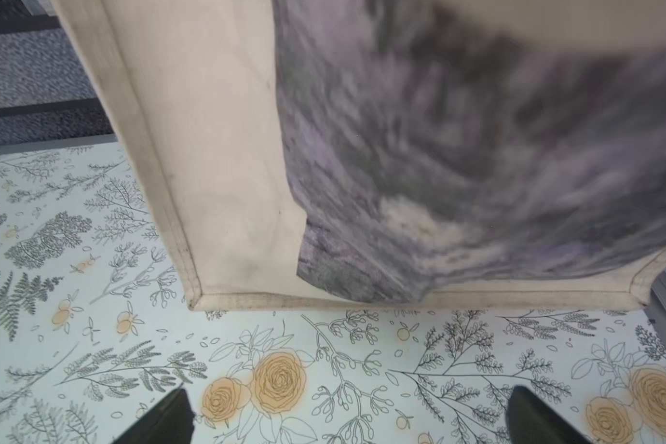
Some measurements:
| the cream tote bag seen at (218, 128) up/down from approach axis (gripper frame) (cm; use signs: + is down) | -5.5 |
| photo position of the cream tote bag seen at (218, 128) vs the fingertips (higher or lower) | higher |
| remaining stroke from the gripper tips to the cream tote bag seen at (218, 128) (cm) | 9.5 |
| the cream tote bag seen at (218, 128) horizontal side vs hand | left |
